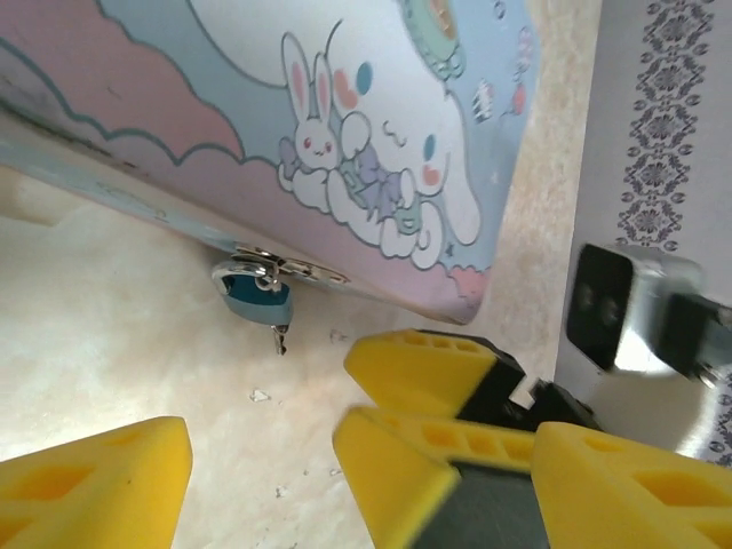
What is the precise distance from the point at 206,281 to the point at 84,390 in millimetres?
53

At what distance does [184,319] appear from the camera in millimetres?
163

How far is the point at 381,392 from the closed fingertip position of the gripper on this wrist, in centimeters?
10.4

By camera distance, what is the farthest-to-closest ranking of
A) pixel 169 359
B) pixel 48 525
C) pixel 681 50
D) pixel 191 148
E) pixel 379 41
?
1. pixel 681 50
2. pixel 169 359
3. pixel 379 41
4. pixel 191 148
5. pixel 48 525

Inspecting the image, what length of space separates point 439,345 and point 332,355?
5.7 centimetres

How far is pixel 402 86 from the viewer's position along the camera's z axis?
122 millimetres

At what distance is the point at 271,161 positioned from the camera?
9.3cm

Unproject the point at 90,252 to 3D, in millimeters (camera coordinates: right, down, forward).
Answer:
(-81, -8, 136)

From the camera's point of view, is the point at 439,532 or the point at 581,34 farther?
the point at 581,34

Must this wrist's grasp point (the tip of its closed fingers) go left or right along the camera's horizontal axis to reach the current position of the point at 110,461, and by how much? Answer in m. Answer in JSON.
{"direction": "left", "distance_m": 0.040}

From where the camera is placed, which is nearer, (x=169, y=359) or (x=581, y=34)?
(x=169, y=359)

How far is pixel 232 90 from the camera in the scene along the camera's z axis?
84 millimetres

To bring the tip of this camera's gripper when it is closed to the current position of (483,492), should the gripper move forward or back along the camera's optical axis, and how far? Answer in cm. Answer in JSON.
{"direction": "forward", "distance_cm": 2.1}

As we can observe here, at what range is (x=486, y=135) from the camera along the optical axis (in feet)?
0.531

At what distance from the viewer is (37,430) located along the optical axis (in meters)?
0.131

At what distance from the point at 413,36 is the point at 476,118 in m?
0.043

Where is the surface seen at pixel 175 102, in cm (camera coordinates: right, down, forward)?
(-3.1, -3.0, 7.6)

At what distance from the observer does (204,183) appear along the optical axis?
83mm

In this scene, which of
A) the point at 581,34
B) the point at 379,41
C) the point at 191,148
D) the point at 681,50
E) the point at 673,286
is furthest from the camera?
the point at 681,50

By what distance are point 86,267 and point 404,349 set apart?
122mm

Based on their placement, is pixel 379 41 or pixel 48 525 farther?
pixel 379 41

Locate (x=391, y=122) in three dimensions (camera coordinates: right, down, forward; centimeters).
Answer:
(0.9, -4.2, 12.1)

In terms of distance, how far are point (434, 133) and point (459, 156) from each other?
0.017 metres

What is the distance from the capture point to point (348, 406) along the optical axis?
245mm

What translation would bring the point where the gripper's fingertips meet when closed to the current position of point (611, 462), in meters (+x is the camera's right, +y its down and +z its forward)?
(0.040, -0.004, -0.022)

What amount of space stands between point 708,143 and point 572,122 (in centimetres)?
18.7

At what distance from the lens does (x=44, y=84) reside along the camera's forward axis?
0.208 feet
